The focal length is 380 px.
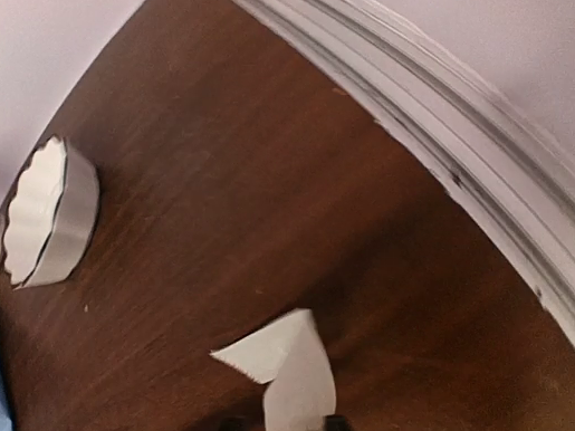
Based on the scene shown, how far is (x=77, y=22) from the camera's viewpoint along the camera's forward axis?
0.39m

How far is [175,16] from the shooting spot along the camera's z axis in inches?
12.93

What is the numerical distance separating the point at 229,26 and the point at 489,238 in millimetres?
244

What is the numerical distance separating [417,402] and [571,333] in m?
0.07

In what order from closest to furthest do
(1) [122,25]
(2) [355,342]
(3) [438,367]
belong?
(3) [438,367]
(2) [355,342]
(1) [122,25]

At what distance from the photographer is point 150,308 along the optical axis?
0.23 metres

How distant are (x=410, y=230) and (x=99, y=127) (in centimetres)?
31.5

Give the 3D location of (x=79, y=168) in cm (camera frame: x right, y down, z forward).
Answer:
(-17.1, -4.0, 28.0)

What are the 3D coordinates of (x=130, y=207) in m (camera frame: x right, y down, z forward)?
(-0.118, -0.007, 0.269)

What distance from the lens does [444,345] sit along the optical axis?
0.14 m

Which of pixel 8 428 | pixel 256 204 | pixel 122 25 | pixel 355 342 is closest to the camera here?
pixel 355 342

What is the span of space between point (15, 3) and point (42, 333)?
1.274 feet

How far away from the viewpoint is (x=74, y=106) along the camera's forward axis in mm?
403

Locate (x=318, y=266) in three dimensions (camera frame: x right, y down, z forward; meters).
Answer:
(0.015, 0.024, 0.175)

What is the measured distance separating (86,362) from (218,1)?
1.055 ft

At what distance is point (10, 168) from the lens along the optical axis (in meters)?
0.47

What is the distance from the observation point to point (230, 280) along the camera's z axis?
0.654ft

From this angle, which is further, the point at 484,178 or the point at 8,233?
the point at 8,233

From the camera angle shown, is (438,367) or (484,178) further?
(484,178)

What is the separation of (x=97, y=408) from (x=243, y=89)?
25.1 cm

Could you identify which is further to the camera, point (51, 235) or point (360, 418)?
point (51, 235)

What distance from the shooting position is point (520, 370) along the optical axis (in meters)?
0.12

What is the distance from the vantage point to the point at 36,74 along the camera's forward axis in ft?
1.34
